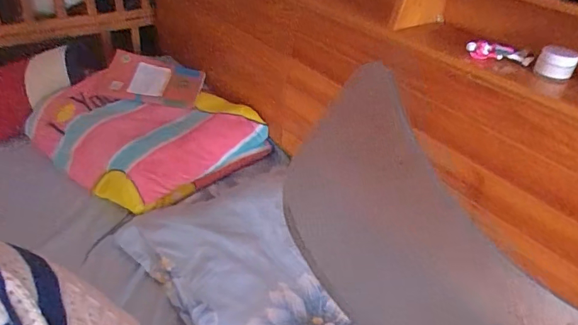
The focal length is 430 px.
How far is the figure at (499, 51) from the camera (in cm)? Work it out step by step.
Edge pixels: (465, 47), (534, 57)
Real size ≈ 11.8 cm
Apparent size = √((534 - 465)² + (57 - 47)²) = 70 px
Depth = focal length × real size / apparent size = 430 × 11.8 / 70 = 72.5 cm
